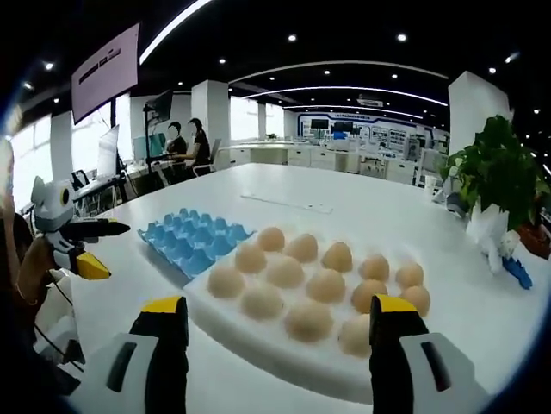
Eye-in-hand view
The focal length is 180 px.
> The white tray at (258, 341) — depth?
~138 mm
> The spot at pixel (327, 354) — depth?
~118 mm
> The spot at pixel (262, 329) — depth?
~145 mm
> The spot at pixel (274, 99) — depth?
~5875 mm
